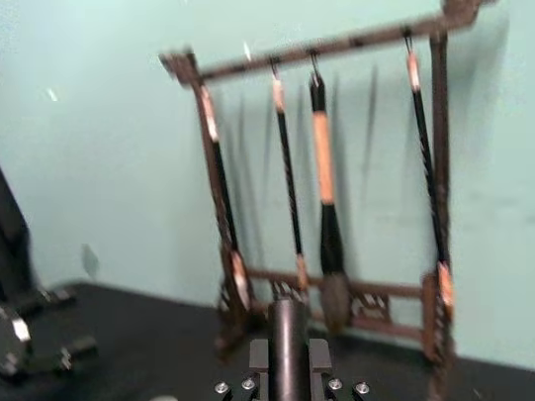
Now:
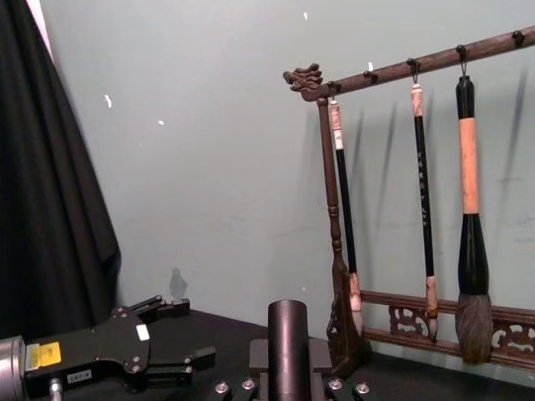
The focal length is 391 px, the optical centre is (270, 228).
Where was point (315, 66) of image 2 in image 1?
[191, 55]
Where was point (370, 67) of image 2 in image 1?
[247, 52]
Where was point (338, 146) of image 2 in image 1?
[214, 135]
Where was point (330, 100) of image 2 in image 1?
[204, 91]
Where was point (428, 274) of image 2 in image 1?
[298, 253]
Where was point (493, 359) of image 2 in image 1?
[353, 326]
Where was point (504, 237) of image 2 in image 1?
[366, 217]
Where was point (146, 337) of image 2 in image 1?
[25, 334]
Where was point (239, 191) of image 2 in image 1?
[138, 170]
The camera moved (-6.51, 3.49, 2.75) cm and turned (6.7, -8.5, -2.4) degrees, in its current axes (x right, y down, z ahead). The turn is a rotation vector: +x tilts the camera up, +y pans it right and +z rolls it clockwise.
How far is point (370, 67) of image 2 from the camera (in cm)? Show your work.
Same point in image 1: (247, 52)
Lens distortion: small
Corrected for the turn = (247, 52) rotated by (-6.7, 8.5, 2.4) degrees = (311, 104)
Disparity in x = 311 - 370 = -59 px
Pixels from centre = 311 - 270 = 41 px
Depth = (focal length · move right - pixels from centre · move ahead) / disparity = (391 · (-6.51) - 41 · 2.75) / (-59) = (-2545.41 - 112.75) / (-59) = -2658.16 / (-59) = 45.1 cm
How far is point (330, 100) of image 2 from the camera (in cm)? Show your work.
Same point in image 1: (204, 91)
Lens distortion: small
Corrected for the turn = (204, 91) rotated by (-6.7, 8.5, 2.4) degrees = (268, 141)
Disparity in x = 268 - 330 = -62 px
Pixels from centre = 268 - 270 = -2 px
Depth = (focal length · move right - pixels from centre · move ahead) / disparity = (391 · (-6.51) - (-2) · 2.75) / (-62) = (-2545.41 - (-5.5)) / (-62) = -2539.91 / (-62) = 41.0 cm
